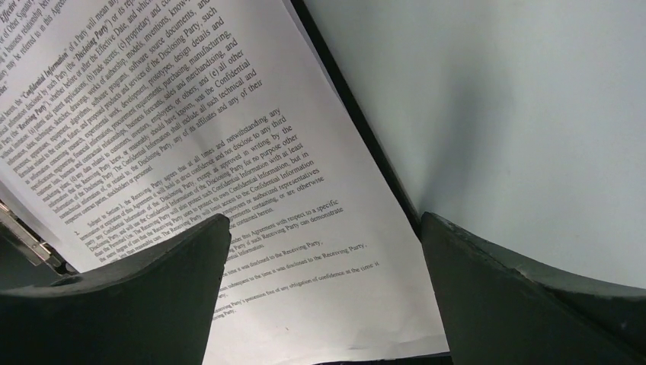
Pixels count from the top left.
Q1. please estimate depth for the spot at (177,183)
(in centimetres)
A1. Somewhere near 16.9 cm.

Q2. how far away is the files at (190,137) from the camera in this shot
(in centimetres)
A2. Estimated at 15.3 cm.

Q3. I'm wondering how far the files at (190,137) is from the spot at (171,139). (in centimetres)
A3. Around 1.1 cm, point to point.

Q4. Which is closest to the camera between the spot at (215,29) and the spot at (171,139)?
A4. Pretty sure it's the spot at (215,29).

